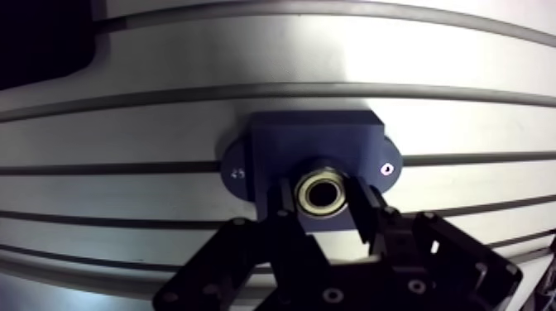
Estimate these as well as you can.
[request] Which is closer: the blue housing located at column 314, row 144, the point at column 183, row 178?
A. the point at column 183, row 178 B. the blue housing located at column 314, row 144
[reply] B. the blue housing located at column 314, row 144
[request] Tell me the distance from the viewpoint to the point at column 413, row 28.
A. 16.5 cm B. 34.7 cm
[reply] A. 16.5 cm
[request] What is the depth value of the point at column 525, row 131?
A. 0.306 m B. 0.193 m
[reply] B. 0.193 m
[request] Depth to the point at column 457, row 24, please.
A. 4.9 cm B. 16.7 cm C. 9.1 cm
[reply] B. 16.7 cm
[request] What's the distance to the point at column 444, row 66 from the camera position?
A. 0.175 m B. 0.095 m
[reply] A. 0.175 m
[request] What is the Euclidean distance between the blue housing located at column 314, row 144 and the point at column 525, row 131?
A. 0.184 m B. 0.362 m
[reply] A. 0.184 m
